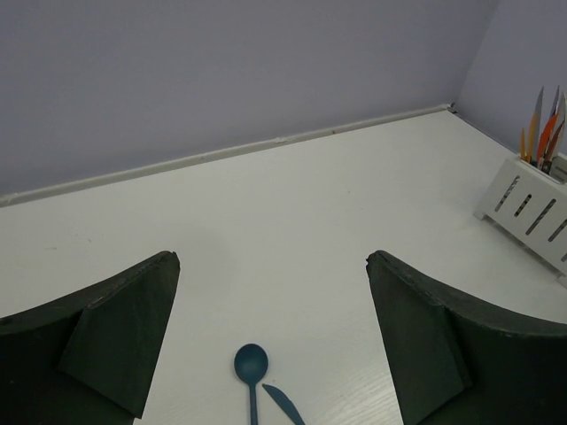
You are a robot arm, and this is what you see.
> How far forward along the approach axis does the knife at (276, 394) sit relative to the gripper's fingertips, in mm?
12 mm.
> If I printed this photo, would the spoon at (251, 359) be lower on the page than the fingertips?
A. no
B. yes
B. yes
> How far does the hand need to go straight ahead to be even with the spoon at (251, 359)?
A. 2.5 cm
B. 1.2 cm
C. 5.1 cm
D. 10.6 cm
C. 5.1 cm
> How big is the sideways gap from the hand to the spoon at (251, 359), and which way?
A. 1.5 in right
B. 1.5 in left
B. 1.5 in left
